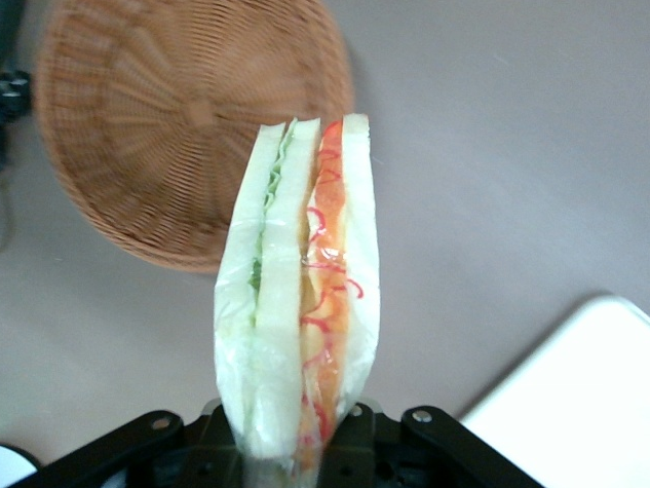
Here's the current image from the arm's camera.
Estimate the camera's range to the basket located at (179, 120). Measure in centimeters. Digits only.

39.8

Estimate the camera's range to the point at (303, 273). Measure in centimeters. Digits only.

11.9

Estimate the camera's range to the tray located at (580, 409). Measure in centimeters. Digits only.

41.6

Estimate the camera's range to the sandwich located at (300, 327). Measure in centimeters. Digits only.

11.1

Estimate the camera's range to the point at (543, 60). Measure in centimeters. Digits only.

35.5

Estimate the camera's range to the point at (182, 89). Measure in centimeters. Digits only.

39.2

